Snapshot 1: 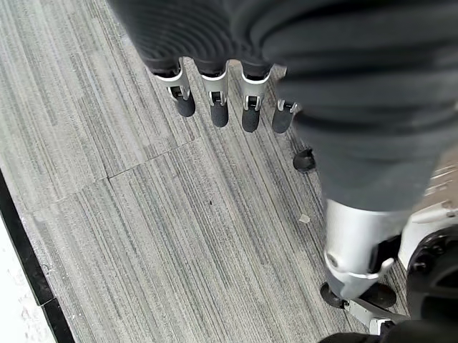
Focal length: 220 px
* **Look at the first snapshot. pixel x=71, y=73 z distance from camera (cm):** 68.4
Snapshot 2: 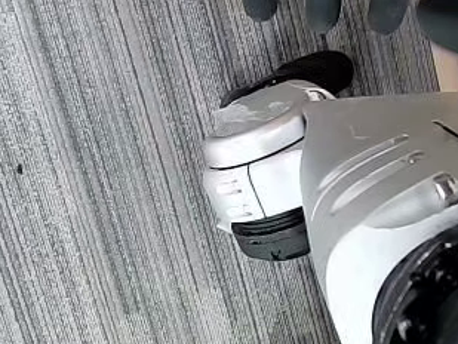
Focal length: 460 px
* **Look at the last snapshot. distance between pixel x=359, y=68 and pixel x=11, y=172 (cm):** 46.8
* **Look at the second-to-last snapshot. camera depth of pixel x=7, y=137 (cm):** 71.6
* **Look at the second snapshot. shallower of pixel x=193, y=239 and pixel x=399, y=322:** pixel x=399, y=322
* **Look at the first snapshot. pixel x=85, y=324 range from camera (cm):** 69.5
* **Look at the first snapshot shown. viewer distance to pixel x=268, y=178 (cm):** 62.5
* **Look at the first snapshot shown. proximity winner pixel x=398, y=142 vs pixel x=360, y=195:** pixel x=398, y=142
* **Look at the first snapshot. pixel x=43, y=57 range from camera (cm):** 69.4
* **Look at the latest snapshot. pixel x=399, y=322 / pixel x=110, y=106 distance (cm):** 52.9
